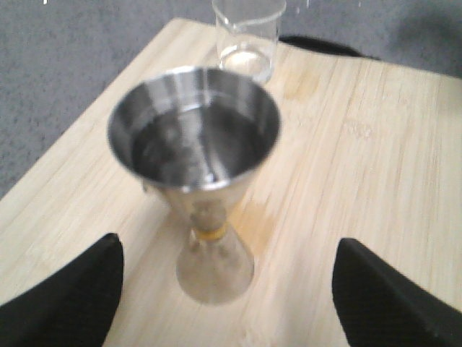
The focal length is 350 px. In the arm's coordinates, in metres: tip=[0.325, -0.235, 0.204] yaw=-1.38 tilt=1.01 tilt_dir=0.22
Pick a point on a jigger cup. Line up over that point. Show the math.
Jigger cup: pixel (195, 130)
Going straight down, the gripper lands at: (231, 317)
Gap right in the image ≈ -0.014 m
Gap up in the image ≈ 0.045 m
Image right, in the arm's axes = (cos(yaw), sin(yaw)) = (cos(-1.38), sin(-1.38)) = (0.190, -0.982)
Image up, in the arm's axes = (-sin(yaw), cos(yaw)) = (0.982, 0.190)
Move = gap right * image right + gap up * image up = -0.014 * (0.190, -0.982) + 0.045 * (0.982, 0.190) = (0.042, 0.022) m
Goal = tip + move = (0.325, -0.235) + (0.042, 0.022) = (0.367, -0.213) m
Length of the move = sqrt(0.042^2 + 0.022^2) = 0.047 m
Lined up before the move (within 0.02 m)? 0.047 >= 0.02, so no
